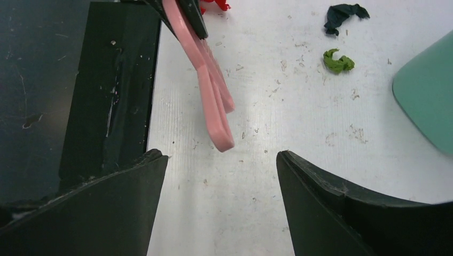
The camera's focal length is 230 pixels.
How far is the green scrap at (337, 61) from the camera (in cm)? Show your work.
Actual span: about 5.1 cm
Opposite edges: (325, 52), (348, 70)
Span in pixels = sqrt((348 - 325)^2 + (70 - 52)^2) = 29 px
Depth = focal length * actual span / span in pixels = 230 * 5.1 / 29 = 40.4 cm
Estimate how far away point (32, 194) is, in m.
0.36
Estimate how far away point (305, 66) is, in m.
0.41
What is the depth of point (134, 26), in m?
0.43
